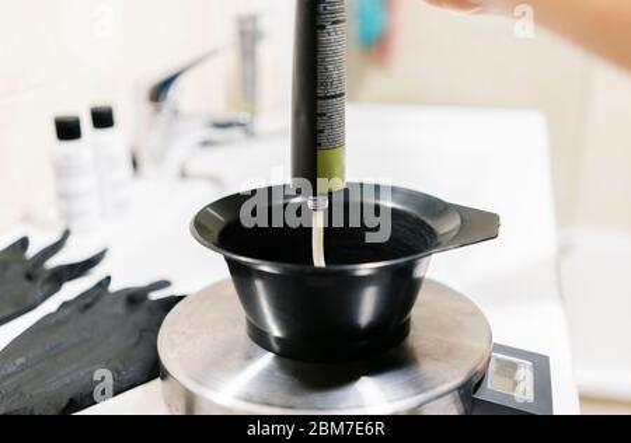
Q: Give me the depth of the metal scale seen at <352, 387>.
A: 505 millimeters.
Q: Quick one: depth of the black hair dye bowl seen at <349, 274>?
A: 485 millimeters.
Q: How far apart, point to point, are the metal scale seen at <352, 387> and the black hair dye bowl seen at <349, 274>?
A: 62 millimeters.
